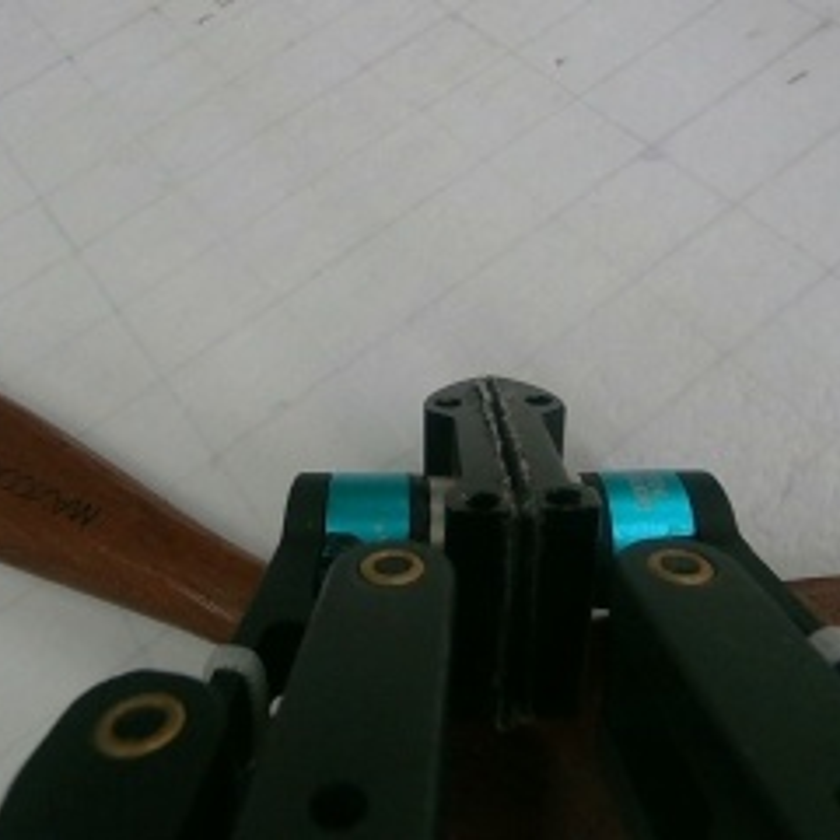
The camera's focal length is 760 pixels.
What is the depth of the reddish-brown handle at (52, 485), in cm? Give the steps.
Physical size ≈ 2.0 cm
Endpoints: (14, 563), (75, 441)
Size in the image = √((75 − 14)² + (563 − 441)²) = 136 px
Depth = focal length × physical size ÷ size in the image = 760 × 2.0 ÷ 136 = 11.2 cm
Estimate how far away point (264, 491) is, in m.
0.117
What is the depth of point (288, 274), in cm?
13.7
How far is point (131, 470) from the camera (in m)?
0.122
